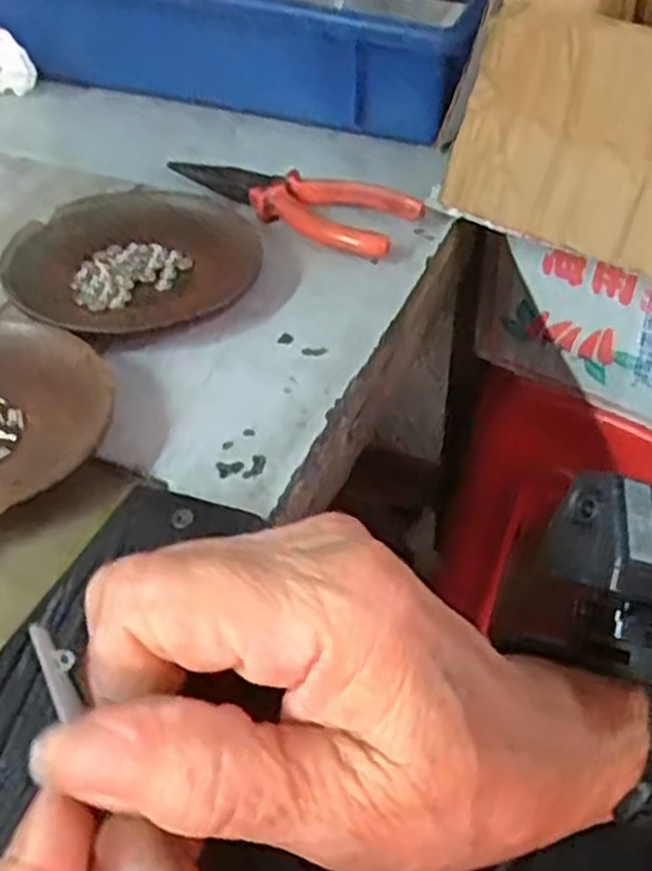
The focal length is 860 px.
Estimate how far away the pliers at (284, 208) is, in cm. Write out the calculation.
Edges: (170, 162), (408, 221)
Physical size across the view ≈ 13.1 cm
Size in the image = √((408 - 170)² + (221 - 162)²) = 245 px
Distance = focal length · physical size / size in the image = 860 · 13.1 / 245 = 46.0 cm
